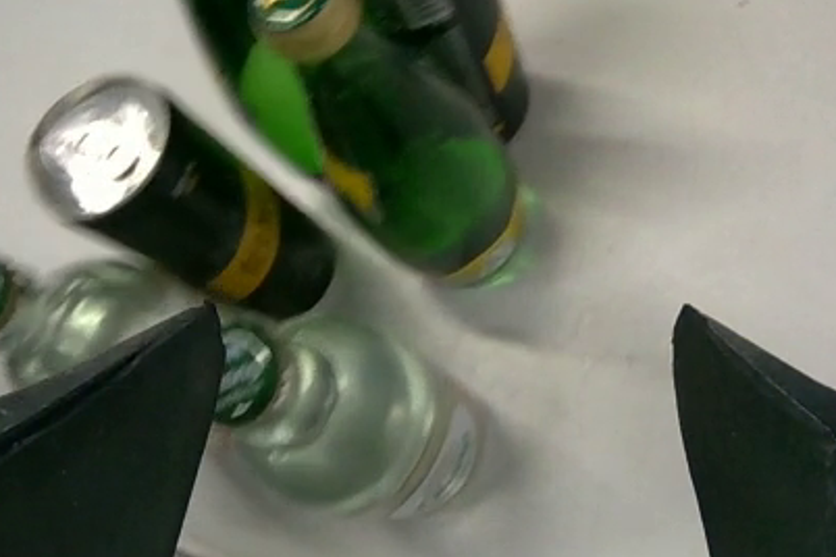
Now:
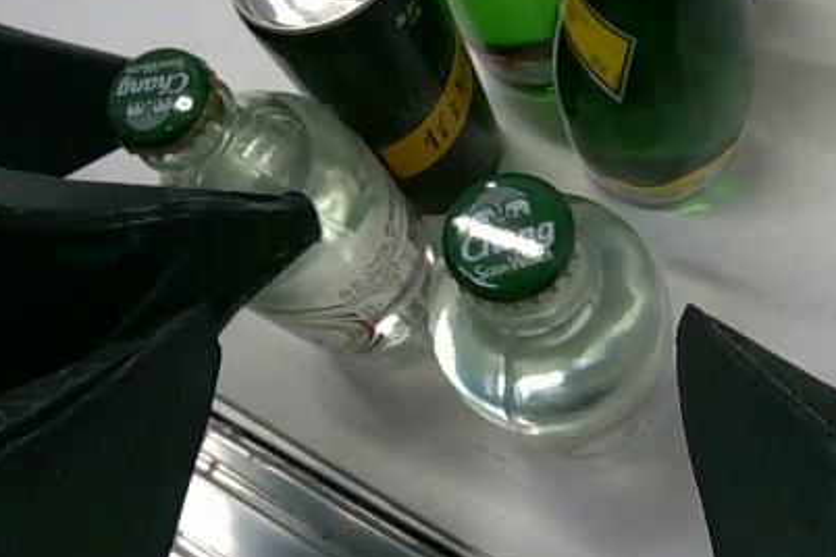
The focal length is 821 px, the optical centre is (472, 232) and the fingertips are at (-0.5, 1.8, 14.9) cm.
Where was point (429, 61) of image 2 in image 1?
[224, 210]
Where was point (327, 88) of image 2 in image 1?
[144, 246]
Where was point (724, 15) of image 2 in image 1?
[441, 138]
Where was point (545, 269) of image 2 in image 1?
[260, 395]
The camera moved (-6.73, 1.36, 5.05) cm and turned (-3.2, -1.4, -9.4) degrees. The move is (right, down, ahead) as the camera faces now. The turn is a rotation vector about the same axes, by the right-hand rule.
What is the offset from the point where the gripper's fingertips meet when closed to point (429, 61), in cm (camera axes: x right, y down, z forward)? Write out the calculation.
Match in image 1: (224, 210)
Lens distortion: small
With the camera's turn undone = (224, 210) rotated by (3.2, 1.4, 9.4) degrees = (255, 126)
Parallax in x = 255 − 429 = -174 px
Pixels from centre = 255 − 472 = -217 px
Depth = (focal length × move right − pixels from centre × move ahead) / parallax = (821 × (-6.73) − (-217) × 5.05) / (-174) = (-5525.33 − (-1095.85)) / (-174) = -4429.48 / (-174) = 25.5 cm
Right of the camera = (x − centre x) × depth / focal length = (429 − 472) × 25.5 / 821 = -1.3 cm
Down from the camera = (y − centre y) × depth / focal length = (61 − 232) × 25.5 / 821 = -5.3 cm
Offset = (right, down, depth) − fingertips = (-1.3, -5.3, 25.5) − (-0.5, 1.8, 14.9) = (-0.8, -7.1, 10.6) cm
Between the fingers? no
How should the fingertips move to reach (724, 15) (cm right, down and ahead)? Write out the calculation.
Match in image 1: (441, 138)
Lens distortion: small
With the camera's turn undone = (441, 138) rotated by (3.2, 1.4, 9.4) degrees = (480, 89)
Parallax in x = 480 − 724 = -244 px
Pixels from centre = 480 − 472 = 8 px
Depth = (focal length × move right − pixels from centre × move ahead) / parallax = (821 × (-6.73) − 8 × 5.05) / (-244) = (-5525.33 − 40.4) / (-244) = -5565.73 / (-244) = 22.8 cm
Right of the camera = (x − centre x) × depth / focal length = (724 − 472) × 22.8 / 821 = 7.0 cm
Down from the camera = (y − centre y) × depth / focal length = (15 − 232) × 22.8 / 821 = -6.0 cm
Offset = (right, down, depth) − fingertips = (7.0, -6.0, 22.8) − (-0.5, 1.8, 14.9) = (7.5, -7.8, 7.9) cm
Between the fingers? no
